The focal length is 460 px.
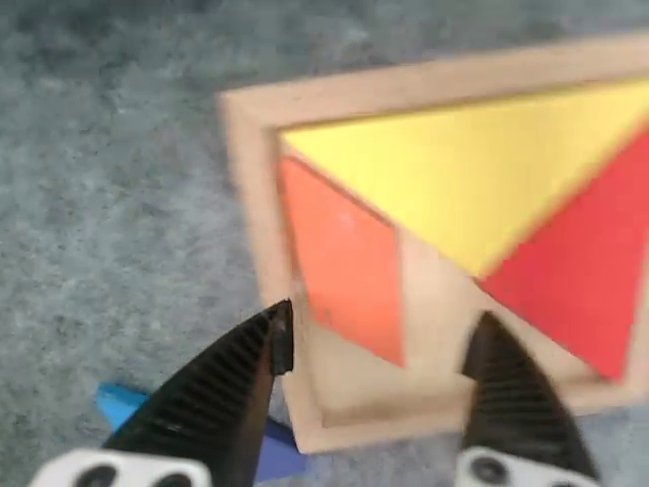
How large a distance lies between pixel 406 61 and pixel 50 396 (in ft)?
0.491

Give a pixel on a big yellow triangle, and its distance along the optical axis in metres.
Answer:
(456, 183), 0.125 metres

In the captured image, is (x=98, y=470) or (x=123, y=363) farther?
(x=123, y=363)

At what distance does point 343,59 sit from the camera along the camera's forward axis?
11.6 centimetres

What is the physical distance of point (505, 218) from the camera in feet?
0.425

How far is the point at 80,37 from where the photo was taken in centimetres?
10.8

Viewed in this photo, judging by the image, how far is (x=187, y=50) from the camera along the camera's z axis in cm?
11.2

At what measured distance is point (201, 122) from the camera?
0.390ft

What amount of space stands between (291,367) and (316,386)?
0.040 metres

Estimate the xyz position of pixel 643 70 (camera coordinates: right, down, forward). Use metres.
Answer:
(0.082, -0.042, 0.116)

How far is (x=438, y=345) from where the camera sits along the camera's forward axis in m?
0.152

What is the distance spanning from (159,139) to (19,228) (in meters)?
0.047

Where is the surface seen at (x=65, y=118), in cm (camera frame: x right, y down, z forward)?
(-6.3, -3.0, 11.5)

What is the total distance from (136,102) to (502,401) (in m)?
0.107

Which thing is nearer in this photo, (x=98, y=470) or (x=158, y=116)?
(x=98, y=470)

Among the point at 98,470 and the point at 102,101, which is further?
the point at 102,101

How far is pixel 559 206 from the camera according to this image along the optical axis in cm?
12.9

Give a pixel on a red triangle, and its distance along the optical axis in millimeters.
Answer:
(578, 275), 137 millimeters

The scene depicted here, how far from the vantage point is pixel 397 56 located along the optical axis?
117 millimetres
